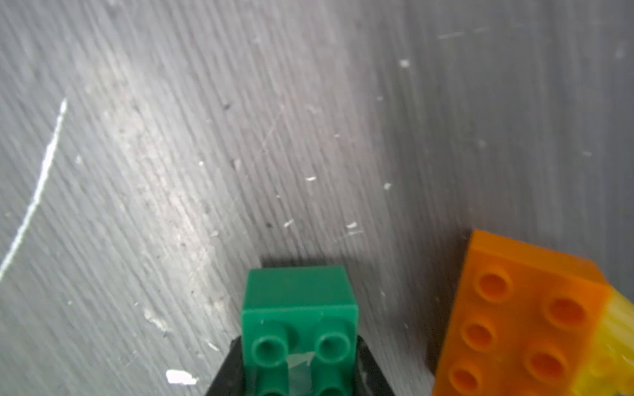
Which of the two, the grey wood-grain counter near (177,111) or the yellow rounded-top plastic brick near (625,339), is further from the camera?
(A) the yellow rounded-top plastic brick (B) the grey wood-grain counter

A

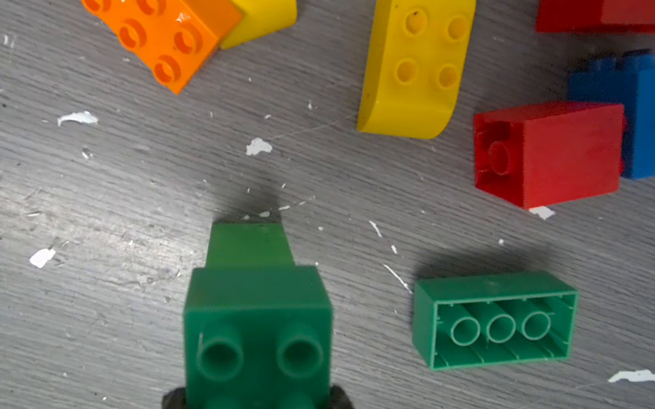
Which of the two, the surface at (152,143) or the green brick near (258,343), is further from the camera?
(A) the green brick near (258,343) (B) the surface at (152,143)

B

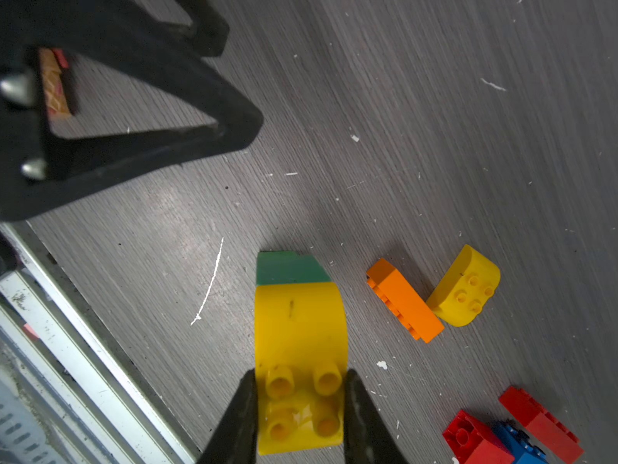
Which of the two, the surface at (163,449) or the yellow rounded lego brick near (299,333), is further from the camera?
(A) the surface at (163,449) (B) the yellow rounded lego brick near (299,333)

A

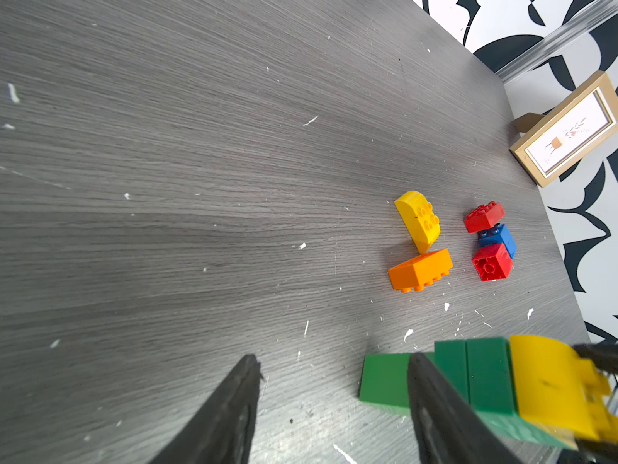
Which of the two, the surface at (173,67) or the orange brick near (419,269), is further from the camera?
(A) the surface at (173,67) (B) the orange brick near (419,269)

B

